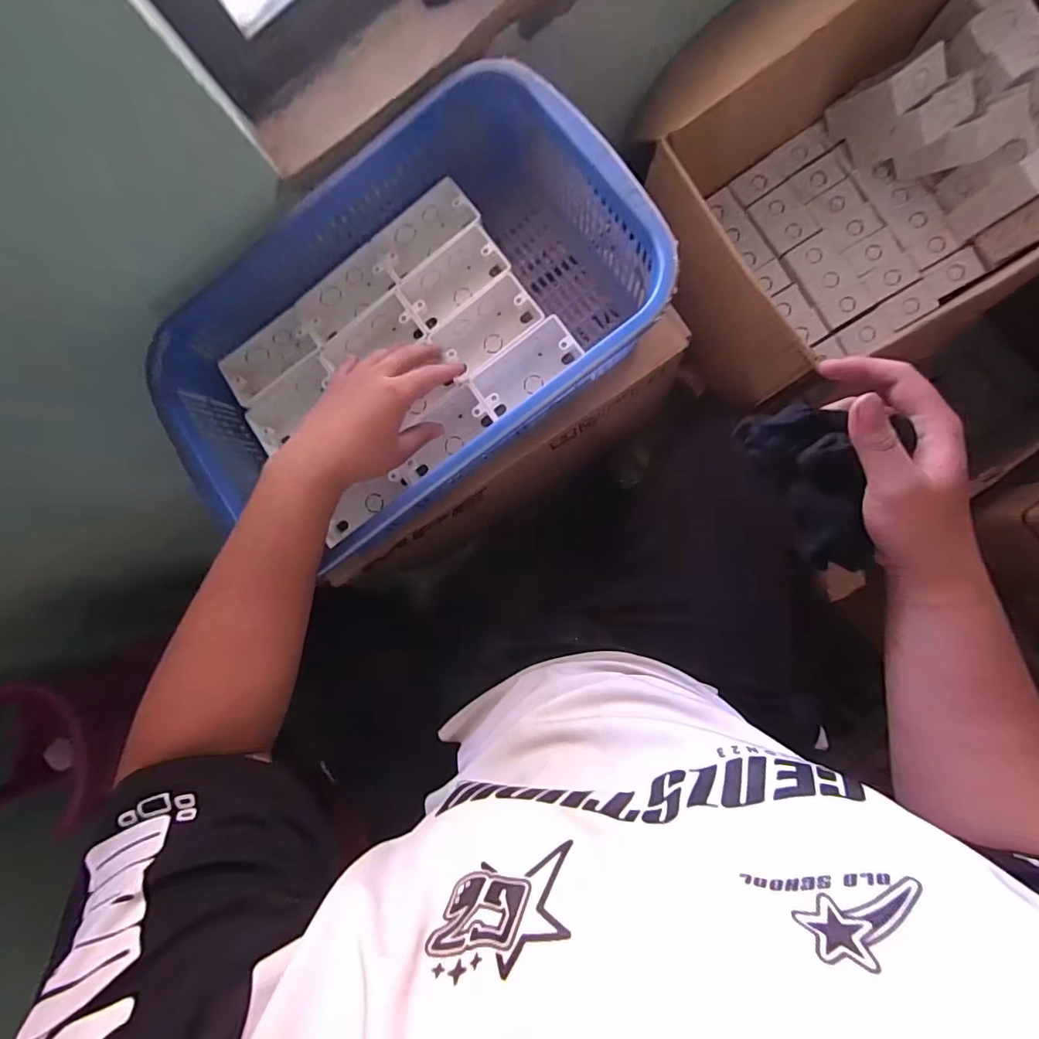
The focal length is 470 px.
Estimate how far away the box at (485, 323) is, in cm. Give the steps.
Endpoints: (447, 357), (527, 293)
True span ≈ 10.7 cm
Apparent span = sqrt((527 - 447)^2 + (357 - 293)^2) = 102 px
Depth = focal length * true span / apparent span = 470 * 10.7 / 102 = 49.3 cm
